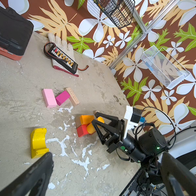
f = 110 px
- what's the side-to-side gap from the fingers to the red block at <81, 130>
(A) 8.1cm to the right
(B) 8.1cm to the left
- (B) 8.1cm to the left
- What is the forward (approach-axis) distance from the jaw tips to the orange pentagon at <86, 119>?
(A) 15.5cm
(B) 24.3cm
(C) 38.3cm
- (B) 24.3cm
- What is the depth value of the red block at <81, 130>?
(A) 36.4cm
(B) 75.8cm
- (A) 36.4cm
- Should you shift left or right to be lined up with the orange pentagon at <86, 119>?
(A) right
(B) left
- (B) left
